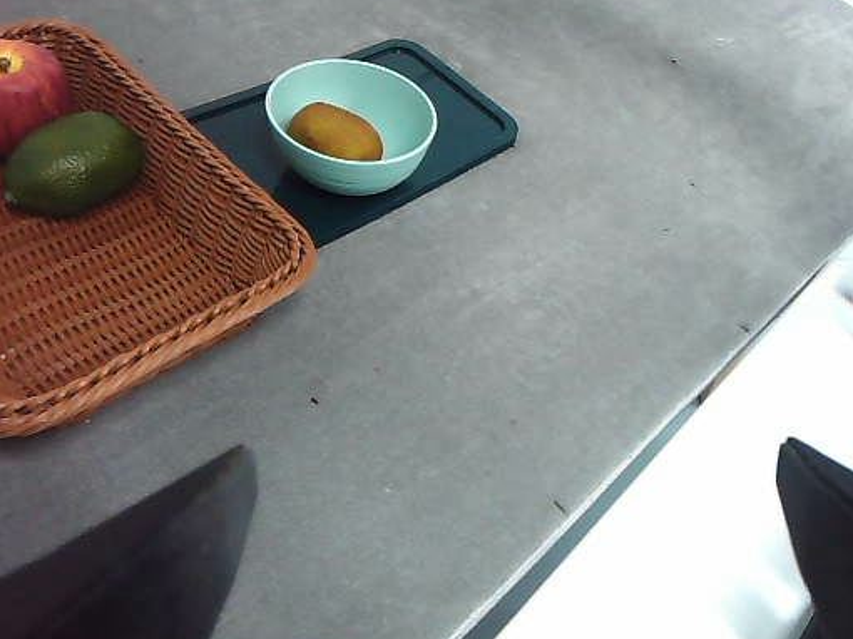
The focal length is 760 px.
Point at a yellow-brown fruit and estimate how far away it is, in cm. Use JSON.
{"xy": [335, 129], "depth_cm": 54.3}
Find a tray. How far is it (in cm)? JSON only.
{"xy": [459, 129], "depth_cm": 65.2}
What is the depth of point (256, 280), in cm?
47.1
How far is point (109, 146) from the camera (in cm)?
47.3
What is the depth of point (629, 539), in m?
0.444
